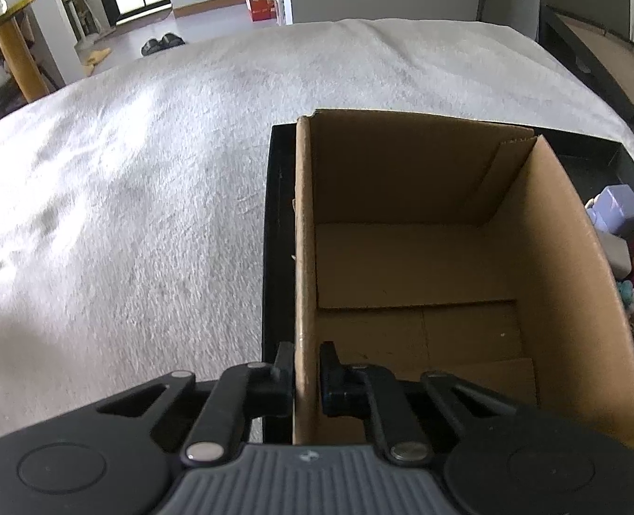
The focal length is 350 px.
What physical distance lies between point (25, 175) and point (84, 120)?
0.396ft

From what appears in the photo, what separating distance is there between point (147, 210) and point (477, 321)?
0.869ft

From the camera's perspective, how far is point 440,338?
0.193m

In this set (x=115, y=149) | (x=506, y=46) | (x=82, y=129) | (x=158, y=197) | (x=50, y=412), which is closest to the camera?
(x=50, y=412)

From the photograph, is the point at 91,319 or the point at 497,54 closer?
the point at 91,319

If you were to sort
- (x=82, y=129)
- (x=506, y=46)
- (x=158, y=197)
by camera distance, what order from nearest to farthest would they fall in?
(x=158, y=197) → (x=82, y=129) → (x=506, y=46)

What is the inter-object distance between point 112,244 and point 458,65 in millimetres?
471

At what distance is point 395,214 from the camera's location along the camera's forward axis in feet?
0.739

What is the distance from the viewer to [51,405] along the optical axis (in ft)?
0.578

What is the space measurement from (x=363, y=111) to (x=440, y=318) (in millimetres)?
126

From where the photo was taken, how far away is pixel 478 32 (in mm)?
470

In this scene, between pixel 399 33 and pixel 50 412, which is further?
pixel 399 33

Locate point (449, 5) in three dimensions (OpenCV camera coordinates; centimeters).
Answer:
(59.6, -112.0, 116.5)

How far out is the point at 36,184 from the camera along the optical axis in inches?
12.62

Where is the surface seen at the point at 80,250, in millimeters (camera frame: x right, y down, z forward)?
(-202, -7, 249)

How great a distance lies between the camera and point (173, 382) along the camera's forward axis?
8.3cm

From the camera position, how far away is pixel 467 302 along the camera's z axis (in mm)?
199

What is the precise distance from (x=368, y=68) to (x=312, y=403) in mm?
423

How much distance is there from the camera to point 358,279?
21.4cm

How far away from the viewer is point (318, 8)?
115.5 centimetres

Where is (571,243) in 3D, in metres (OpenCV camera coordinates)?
(0.129, -0.008, 0.142)

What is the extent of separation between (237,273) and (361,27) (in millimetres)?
476

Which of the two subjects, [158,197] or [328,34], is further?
[328,34]
